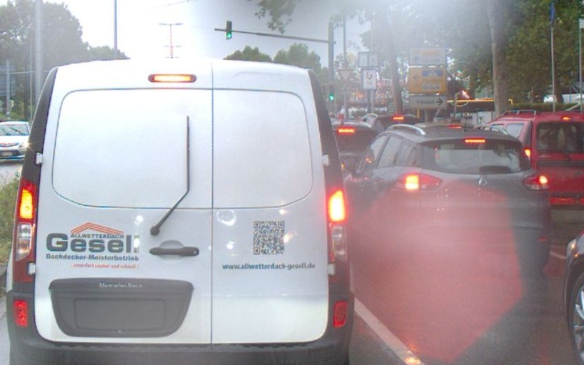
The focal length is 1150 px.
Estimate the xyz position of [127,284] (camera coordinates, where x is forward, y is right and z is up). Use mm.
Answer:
(5456, -781, -462)

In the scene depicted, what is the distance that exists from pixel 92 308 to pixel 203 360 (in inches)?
22.4

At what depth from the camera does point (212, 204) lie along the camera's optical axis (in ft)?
17.9

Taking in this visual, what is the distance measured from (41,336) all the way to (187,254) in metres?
0.79

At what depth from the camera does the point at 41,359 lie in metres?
5.35

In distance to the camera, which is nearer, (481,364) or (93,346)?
(93,346)

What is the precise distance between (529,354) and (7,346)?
7.18 m

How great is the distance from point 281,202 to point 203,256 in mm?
443

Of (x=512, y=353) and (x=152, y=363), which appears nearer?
(x=152, y=363)

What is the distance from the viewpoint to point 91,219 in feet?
17.8

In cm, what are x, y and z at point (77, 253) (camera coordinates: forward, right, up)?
(546, -102, -32)

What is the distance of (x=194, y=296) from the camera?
18.0 feet

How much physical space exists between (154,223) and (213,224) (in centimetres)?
28

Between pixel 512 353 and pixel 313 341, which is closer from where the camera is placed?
pixel 313 341

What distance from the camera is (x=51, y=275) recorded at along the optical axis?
5404 millimetres

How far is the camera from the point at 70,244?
5.40m

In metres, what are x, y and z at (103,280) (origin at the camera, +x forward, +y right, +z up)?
(5.44, -0.89, -0.44)

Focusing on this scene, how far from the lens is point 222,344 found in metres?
5.44

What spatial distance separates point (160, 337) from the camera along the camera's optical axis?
5452 mm

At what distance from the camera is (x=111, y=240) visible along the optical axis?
5.42m

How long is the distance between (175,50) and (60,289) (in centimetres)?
122
